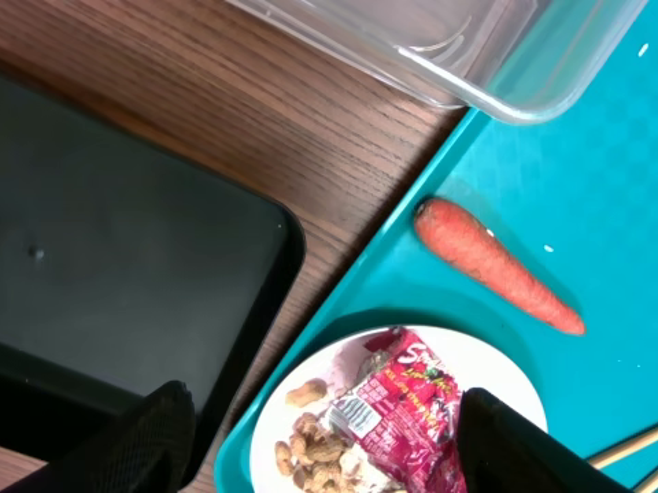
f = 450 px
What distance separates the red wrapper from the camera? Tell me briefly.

The red wrapper is at a depth of 0.268m.

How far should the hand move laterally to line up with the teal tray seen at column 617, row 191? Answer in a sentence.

The TCP must translate sideways to align with the teal tray, by 0.170m to the right.

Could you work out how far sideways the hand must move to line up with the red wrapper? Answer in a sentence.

Lining my fingers up with the red wrapper takes a sideways move of 0.043m to the right.

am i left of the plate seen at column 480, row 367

Yes.

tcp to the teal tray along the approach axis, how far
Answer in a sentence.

The teal tray lies ahead of the gripper tips, along the gripper axis, by 0.176m.

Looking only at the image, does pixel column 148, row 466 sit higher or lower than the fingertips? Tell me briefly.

In the image, pixel column 148, row 466 appears lower than the fingertips.

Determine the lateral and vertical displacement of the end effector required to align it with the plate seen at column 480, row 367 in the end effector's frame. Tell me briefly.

Move the gripper 0.092m to the right and 0.110m down.

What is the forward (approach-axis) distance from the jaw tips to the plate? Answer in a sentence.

For the fingertips to be even with the plate, the arm must advance 0.137m.

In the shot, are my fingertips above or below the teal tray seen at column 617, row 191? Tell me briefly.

In the shot, the fingertips are below the teal tray seen at column 617, row 191.

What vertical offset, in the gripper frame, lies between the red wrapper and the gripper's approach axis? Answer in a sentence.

In the tool frame, the up-or-down offset from the tool line to the red wrapper is 0.134m down.

